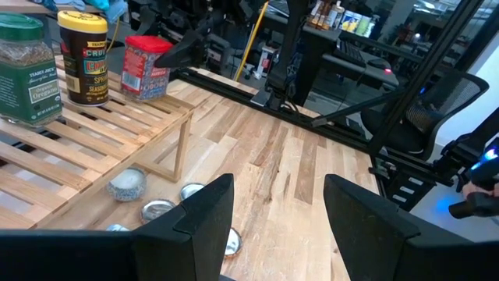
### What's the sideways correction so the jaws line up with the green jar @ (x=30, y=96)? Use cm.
left: 23.9 cm

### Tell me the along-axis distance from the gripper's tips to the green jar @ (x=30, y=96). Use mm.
~160 mm

